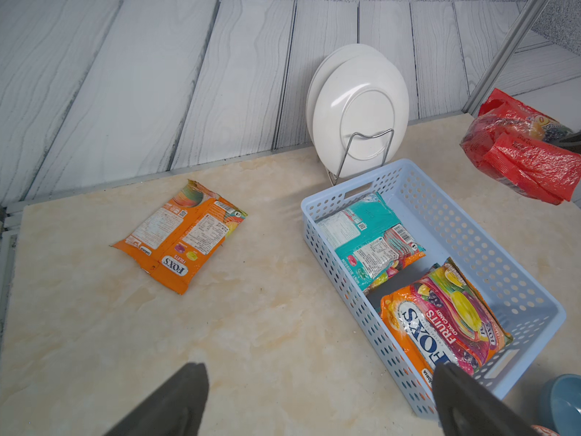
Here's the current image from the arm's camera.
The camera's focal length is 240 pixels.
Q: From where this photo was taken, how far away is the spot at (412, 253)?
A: 393 millimeters
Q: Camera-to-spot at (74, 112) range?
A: 406 millimeters
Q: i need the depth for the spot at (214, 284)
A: 385 millimeters
